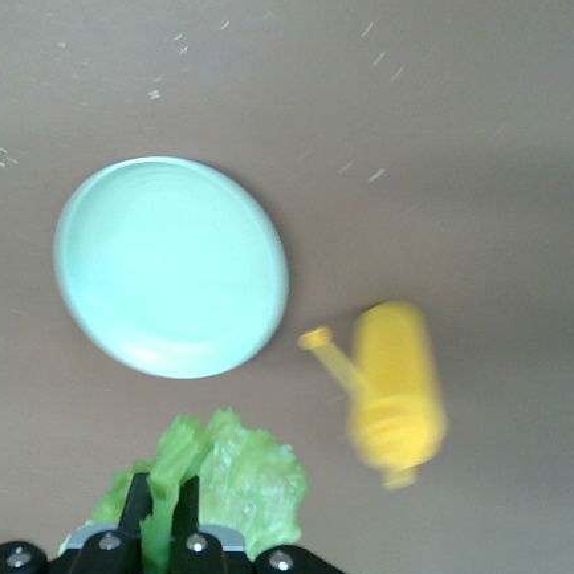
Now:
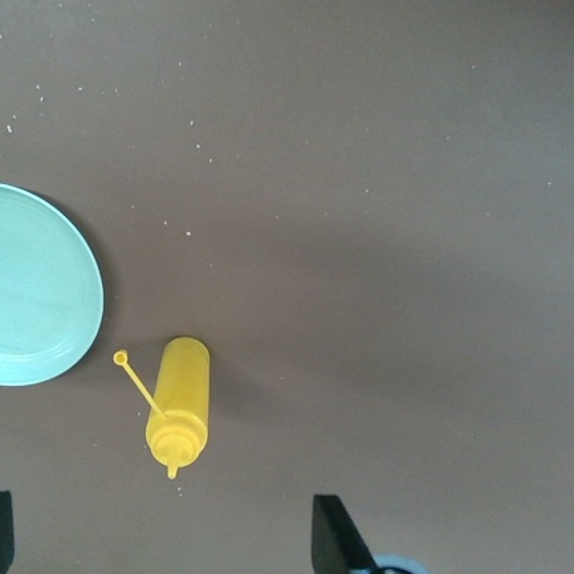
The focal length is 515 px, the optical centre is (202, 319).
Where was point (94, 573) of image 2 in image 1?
hidden
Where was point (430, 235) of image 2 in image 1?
out of view
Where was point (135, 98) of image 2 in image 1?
[294, 18]
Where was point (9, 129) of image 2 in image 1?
[156, 94]
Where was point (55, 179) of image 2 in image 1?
[211, 140]
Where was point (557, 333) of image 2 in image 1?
out of view
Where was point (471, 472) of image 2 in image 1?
out of view
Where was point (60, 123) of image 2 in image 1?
[209, 73]
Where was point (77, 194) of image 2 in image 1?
[238, 152]
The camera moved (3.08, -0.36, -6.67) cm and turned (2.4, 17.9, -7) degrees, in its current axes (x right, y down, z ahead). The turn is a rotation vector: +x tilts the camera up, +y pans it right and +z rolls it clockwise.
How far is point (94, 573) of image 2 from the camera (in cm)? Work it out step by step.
In image 1: hidden, so can't triangulate
Depth by eye ~ 64.4 cm
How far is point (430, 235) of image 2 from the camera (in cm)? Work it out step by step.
In image 1: out of view, so can't triangulate
Depth by eye ~ 47.0 cm
